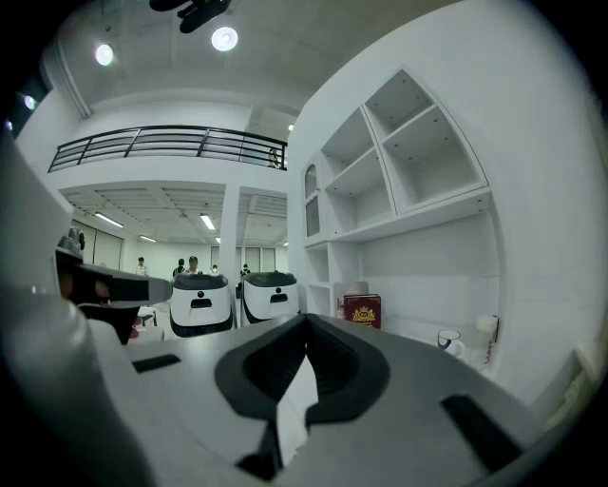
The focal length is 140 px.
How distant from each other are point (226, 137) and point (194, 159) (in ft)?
3.017

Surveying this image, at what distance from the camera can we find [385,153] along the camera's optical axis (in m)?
0.477

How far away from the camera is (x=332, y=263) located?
2.603 feet

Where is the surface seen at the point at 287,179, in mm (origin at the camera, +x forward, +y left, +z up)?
(2522, 348, 1163)

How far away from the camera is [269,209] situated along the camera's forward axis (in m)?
3.483

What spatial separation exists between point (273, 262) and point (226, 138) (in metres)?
3.846

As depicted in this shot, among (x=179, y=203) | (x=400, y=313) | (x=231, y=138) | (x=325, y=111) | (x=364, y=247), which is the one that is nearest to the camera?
(x=400, y=313)

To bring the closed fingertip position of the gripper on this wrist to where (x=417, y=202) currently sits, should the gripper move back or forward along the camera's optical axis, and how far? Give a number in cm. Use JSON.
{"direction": "forward", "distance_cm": 41.9}

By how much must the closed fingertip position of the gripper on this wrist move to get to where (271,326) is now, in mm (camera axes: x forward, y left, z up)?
(-21, 16, -3)

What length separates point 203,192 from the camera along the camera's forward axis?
254.2 cm

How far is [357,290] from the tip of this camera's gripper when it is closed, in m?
0.675

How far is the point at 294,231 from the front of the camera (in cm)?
207.4

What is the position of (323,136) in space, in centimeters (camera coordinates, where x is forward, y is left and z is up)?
(139.0, -19.3, 118.1)

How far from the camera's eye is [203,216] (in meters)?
3.008

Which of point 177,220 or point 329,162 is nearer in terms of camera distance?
point 329,162

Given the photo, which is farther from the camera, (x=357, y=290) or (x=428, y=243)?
(x=357, y=290)

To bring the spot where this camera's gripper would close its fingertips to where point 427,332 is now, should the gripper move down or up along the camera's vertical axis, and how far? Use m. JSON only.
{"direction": "down", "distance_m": 0.351}

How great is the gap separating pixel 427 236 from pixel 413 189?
0.715ft

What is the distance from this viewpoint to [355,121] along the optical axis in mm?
664

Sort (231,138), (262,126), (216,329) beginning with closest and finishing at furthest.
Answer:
(216,329), (231,138), (262,126)

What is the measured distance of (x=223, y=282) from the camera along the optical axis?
48.04 inches

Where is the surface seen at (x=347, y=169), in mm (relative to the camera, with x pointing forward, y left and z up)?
(676, -210, 370)

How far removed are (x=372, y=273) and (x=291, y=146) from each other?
272.3 cm

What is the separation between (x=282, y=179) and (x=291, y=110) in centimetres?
233.4

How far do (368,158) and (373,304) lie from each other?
667 mm

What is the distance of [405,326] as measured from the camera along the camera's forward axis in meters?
0.571

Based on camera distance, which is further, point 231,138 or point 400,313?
point 231,138
